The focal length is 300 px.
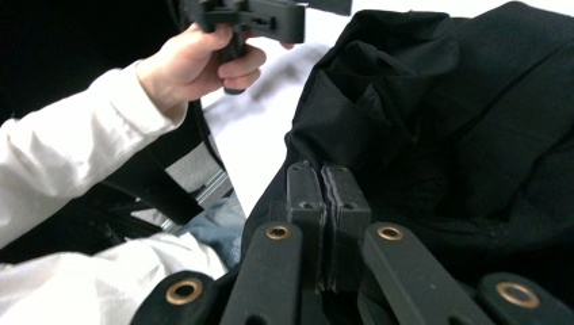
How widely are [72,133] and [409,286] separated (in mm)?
394

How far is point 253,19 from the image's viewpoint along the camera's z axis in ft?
0.650

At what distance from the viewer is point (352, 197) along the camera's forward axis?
0.084 meters

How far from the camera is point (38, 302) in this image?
11.46 inches

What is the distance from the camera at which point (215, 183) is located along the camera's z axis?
4.451 ft

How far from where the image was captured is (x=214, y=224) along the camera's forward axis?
15.84 inches

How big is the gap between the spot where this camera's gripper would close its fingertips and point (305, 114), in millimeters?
27

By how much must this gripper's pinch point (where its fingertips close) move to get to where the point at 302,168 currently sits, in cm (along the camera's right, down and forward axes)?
(-0.3, -0.4, -0.4)

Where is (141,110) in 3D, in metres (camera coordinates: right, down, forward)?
(-0.164, -0.059, 0.332)

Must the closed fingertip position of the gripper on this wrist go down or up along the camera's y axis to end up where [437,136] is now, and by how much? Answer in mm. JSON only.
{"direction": "up", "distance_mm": 22}

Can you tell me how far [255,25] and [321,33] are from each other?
146mm

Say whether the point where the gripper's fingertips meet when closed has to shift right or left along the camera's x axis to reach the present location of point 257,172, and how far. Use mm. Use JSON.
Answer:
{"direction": "left", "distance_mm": 35}

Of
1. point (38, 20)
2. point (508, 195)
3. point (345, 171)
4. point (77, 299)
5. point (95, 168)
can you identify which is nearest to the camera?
point (345, 171)

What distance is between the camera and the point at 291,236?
2.72 inches

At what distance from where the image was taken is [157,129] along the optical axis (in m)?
0.350

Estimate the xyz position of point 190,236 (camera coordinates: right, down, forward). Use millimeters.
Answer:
(-124, 95, 378)

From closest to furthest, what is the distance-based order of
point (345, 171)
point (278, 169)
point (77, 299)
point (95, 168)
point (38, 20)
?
1. point (345, 171)
2. point (278, 169)
3. point (77, 299)
4. point (95, 168)
5. point (38, 20)

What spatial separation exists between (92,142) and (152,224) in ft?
3.838

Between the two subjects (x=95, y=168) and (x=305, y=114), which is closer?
(x=305, y=114)

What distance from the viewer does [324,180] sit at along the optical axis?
0.098 metres

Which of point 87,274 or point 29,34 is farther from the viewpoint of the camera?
point 29,34

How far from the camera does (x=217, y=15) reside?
204 mm

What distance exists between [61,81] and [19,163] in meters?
0.377

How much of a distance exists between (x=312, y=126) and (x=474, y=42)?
0.464ft

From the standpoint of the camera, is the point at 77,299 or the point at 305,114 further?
the point at 77,299

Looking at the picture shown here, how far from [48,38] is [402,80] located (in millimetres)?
722

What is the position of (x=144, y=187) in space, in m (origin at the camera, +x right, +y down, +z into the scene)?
(-0.248, 0.044, 0.512)
